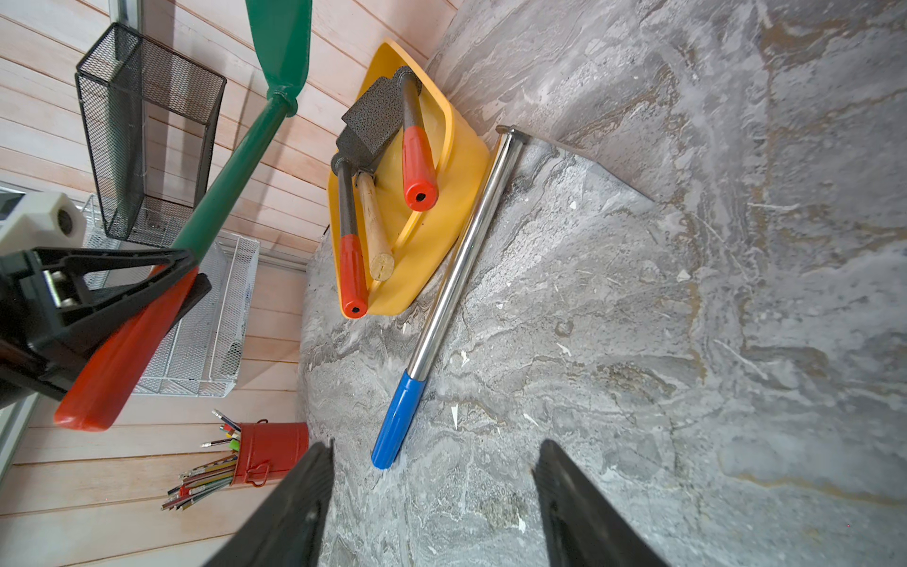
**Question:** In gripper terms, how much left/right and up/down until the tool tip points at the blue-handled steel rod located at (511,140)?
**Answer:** Move 0.065 metres right and 0.066 metres up.

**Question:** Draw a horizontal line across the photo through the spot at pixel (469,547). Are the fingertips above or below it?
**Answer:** In the photo, the fingertips are above the spot at pixel (469,547).

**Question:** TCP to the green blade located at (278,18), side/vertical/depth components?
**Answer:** Move the gripper 0.157 metres left, 0.163 metres up and 0.321 metres forward.

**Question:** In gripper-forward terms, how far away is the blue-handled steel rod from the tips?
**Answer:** 0.240 metres or so.

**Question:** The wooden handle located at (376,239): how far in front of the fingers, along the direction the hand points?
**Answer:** 0.229 metres ahead.

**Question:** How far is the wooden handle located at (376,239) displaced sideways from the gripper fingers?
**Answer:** Roughly 0.060 metres left.

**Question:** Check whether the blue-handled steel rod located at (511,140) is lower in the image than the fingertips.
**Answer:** No.

